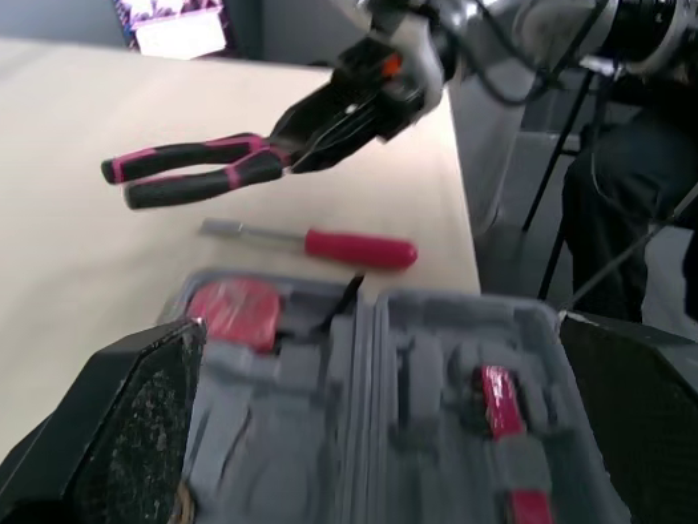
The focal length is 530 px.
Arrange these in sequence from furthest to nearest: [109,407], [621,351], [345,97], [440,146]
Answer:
[440,146]
[345,97]
[621,351]
[109,407]

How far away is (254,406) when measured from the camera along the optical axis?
275 millimetres

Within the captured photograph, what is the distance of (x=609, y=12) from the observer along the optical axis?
340 mm

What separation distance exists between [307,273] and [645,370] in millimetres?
313

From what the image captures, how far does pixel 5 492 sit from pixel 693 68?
1.440ft

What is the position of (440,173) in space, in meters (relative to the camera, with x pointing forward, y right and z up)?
(0.525, 0.091, 0.086)

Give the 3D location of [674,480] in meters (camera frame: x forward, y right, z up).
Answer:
(0.069, 0.043, -0.029)

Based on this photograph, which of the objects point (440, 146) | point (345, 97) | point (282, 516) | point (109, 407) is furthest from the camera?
point (440, 146)

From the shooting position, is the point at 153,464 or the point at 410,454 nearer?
the point at 153,464

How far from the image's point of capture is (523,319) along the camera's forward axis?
34.4 centimetres

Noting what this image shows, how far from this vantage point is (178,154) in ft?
0.929

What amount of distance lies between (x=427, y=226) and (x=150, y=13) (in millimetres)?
873

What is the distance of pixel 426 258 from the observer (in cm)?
40.6

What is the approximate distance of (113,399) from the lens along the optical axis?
2.48 inches

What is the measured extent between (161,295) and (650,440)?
31.9cm

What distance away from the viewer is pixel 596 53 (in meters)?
0.367

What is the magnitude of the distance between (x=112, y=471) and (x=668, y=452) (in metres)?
0.071

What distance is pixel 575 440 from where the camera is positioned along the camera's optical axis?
10.65 inches

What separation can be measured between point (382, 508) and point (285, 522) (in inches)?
1.71

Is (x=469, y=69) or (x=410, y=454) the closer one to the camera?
(x=410, y=454)

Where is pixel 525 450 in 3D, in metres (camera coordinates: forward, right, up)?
(0.258, 0.088, -0.093)

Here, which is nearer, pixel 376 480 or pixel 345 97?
pixel 376 480

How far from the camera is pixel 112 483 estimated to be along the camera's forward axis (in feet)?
0.197
